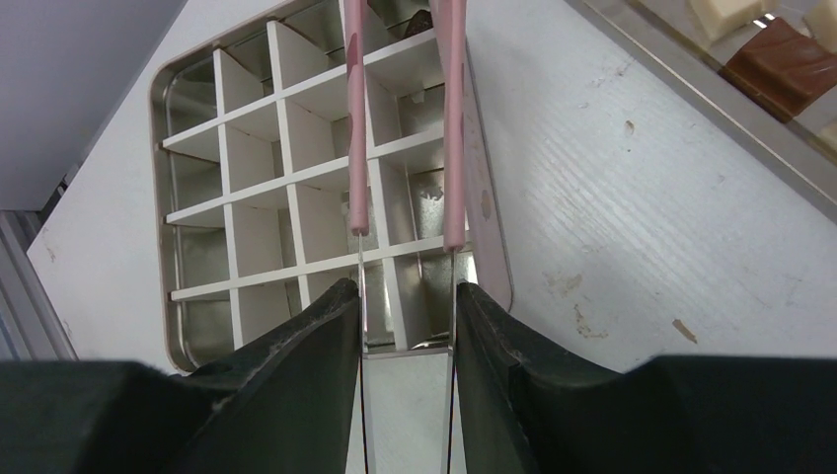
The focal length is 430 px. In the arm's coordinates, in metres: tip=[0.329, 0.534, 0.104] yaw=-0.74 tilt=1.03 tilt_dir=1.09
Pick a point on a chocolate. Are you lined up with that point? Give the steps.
Chocolate: at (780, 69)
Where the gripper would land if lowered straight down: (473, 286)
Gap right in the image: about 0.133 m
Gap up in the image: about 0.086 m
Image right, in the arm's axes = (cos(yaw), sin(yaw)) = (cos(-0.74), sin(-0.74)) = (0.738, -0.674)
Image up, in the arm's axes = (-sin(yaw), cos(yaw)) = (0.674, 0.738)
Move = gap right * image right + gap up * image up = 0.133 * (0.738, -0.674) + 0.086 * (0.674, 0.738) = (0.156, -0.026) m
New position = tip + move = (0.329, 0.534) + (0.156, -0.026) = (0.485, 0.508) m
Length of the move = sqrt(0.156^2 + (-0.026)^2) = 0.158 m
Lined up (within 0.02 m)? 0.158 >= 0.02, so no
